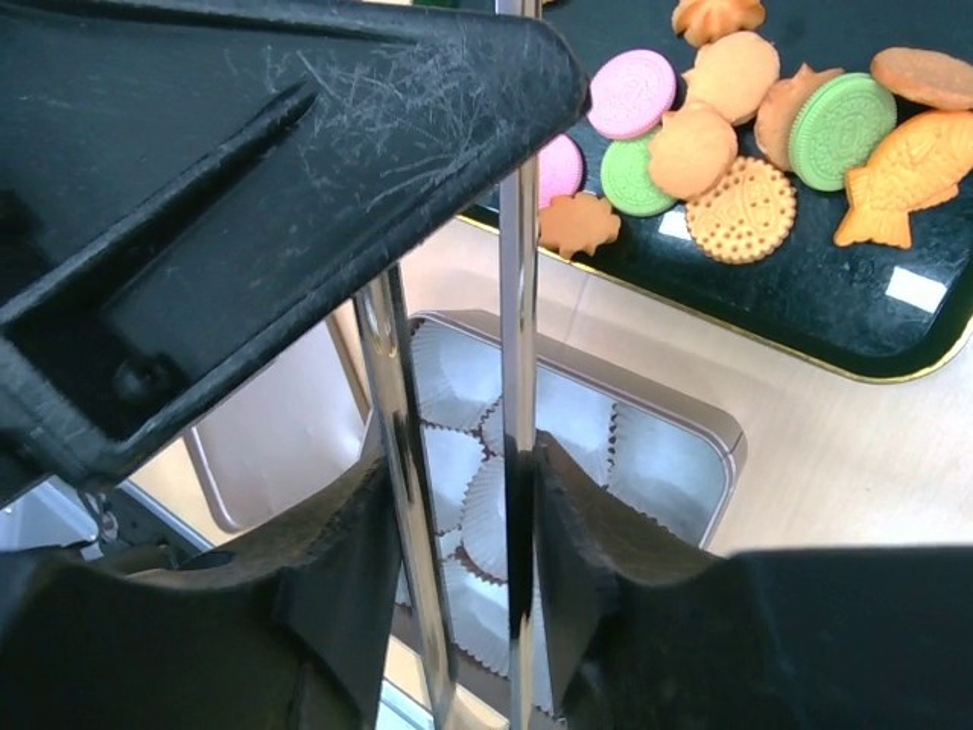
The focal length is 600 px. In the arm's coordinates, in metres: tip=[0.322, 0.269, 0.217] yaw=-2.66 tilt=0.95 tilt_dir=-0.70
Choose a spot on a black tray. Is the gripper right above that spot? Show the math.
Black tray: pixel (815, 300)
Spot straight below the gripper: (618, 405)
Offset right in the picture: about 0.078 m
Offset up in the picture: about 0.046 m
Picture right, in the arm's axes = (cos(yaw), sin(yaw)) = (cos(-2.66), sin(-2.66)) = (-0.886, -0.463)
Picture up, in the arm's axes = (-sin(yaw), cos(yaw)) = (0.463, -0.886)
Move = offset right * picture right + offset up * picture up = 0.078 * (-0.886, -0.463) + 0.046 * (0.463, -0.886) = (-0.048, -0.077) m
Target = tip + move = (0.322, 0.269) + (-0.048, -0.077) = (0.274, 0.192) m
Distance to move = sqrt((-0.048)^2 + (-0.077)^2) = 0.091 m
Lined up (within 0.02 m)? 0.091 >= 0.02, so no
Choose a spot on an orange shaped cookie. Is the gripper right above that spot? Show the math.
Orange shaped cookie: pixel (914, 171)
Spot straight below the gripper: (618, 405)
Offset right in the picture: about 0.112 m
Offset up in the picture: about 0.094 m
Picture right, in the arm's axes = (cos(yaw), sin(yaw)) = (cos(-2.66), sin(-2.66)) = (-0.886, -0.463)
Picture up, in the arm's axes = (-sin(yaw), cos(yaw)) = (0.463, -0.886)
Move = offset right * picture right + offset up * picture up = 0.112 * (-0.886, -0.463) + 0.094 * (0.463, -0.886) = (-0.056, -0.135) m
Target = tip + move = (0.322, 0.269) + (-0.056, -0.135) = (0.266, 0.134) m
Distance to move = sqrt((-0.056)^2 + (-0.135)^2) = 0.146 m
Lined up (within 0.02 m)? 0.146 >= 0.02, so no
